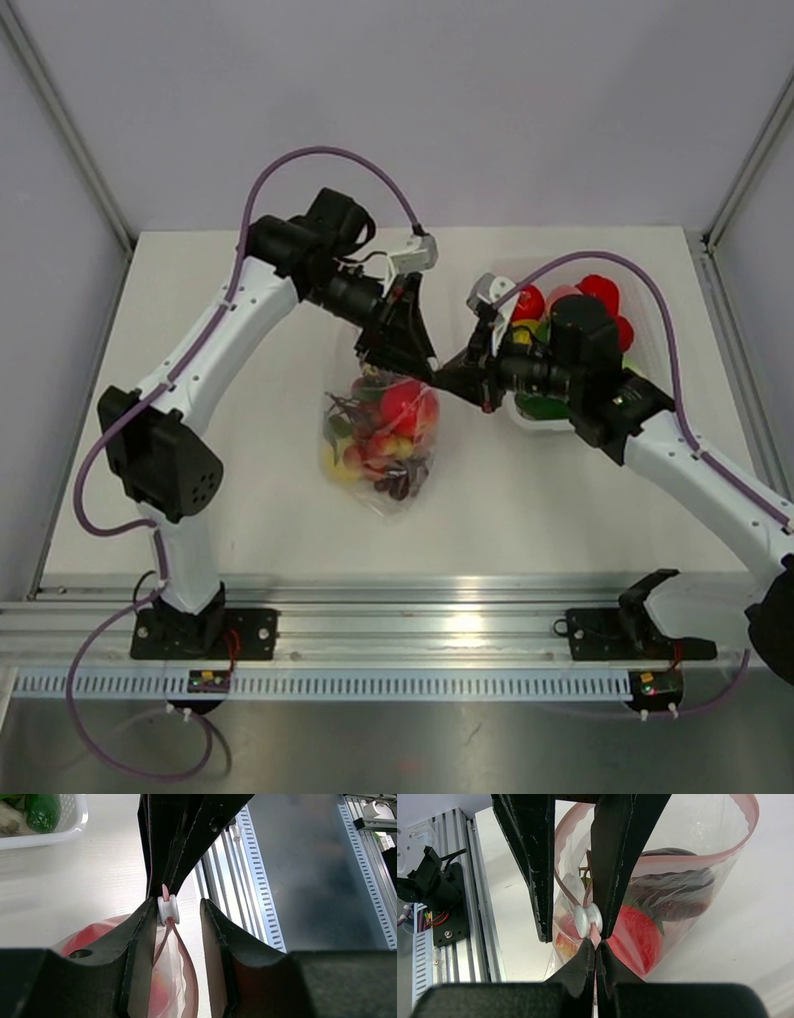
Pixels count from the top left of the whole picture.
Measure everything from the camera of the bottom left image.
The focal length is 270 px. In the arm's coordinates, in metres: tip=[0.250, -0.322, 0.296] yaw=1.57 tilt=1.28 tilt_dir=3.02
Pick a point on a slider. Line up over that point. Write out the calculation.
Slider: at (168, 909)
Where the gripper would land: (108, 951)
Gap right in the image ≈ -0.010 m, ignoring height (the point only appears right of the landing spot because of the viewpoint)
Gap up in the image ≈ -0.006 m, ignoring height (the point only appears above the landing spot because of the viewpoint)
Image right, in the arm's axes = (cos(yaw), sin(yaw)) = (cos(1.57), sin(1.57)) = (0.001, 1.000)
Image up, in the arm's axes = (-sin(yaw), cos(yaw)) = (-1.000, 0.001)
Move = gap right * image right + gap up * image up = -0.010 * (0.001, 1.000) + (-0.006) * (-1.000, 0.001) = (0.006, -0.010) m
Target = tip + move = (0.250, -0.322) + (0.006, -0.010) = (0.256, -0.332) m
Distance to move = sqrt(0.006^2 + (-0.010)^2) = 0.012 m
Lined up already (within 0.02 m)? 0.012 < 0.02, so yes
